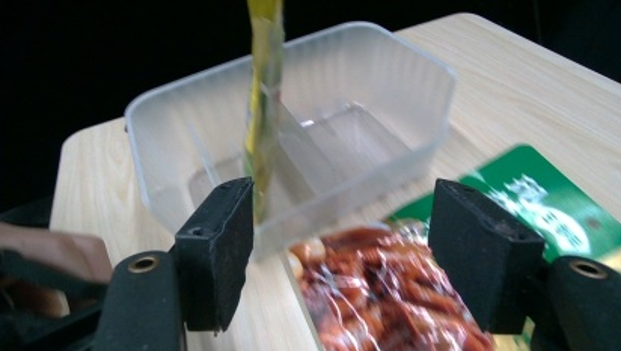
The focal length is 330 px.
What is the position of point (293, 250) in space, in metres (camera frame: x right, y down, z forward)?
(-0.013, 0.058, 0.252)

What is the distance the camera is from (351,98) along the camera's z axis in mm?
368

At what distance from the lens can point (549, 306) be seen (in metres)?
0.06

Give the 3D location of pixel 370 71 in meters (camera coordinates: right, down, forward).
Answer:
(0.062, -0.108, 0.340)

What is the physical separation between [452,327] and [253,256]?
5.66 inches

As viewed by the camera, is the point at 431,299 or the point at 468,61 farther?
the point at 468,61

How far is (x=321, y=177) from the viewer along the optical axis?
312 mm

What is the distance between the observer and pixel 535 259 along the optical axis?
0.222ft

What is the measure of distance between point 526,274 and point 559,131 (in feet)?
1.09

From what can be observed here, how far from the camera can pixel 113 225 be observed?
29.8 centimetres

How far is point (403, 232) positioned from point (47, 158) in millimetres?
967

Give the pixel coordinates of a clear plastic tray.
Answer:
(353,109)

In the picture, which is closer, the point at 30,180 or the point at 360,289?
the point at 360,289

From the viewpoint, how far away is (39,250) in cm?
17.7

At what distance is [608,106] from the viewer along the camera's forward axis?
1.124 feet

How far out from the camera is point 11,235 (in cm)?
17.4

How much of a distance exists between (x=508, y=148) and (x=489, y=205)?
278 mm

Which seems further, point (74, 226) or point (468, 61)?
point (468, 61)
